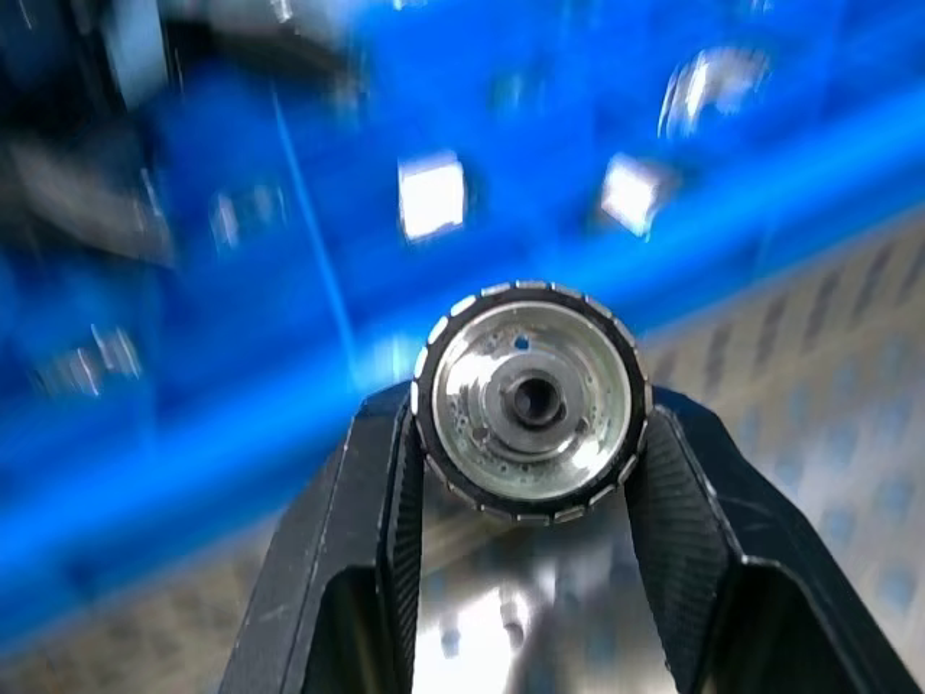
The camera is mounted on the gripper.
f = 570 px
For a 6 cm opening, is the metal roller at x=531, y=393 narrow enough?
yep
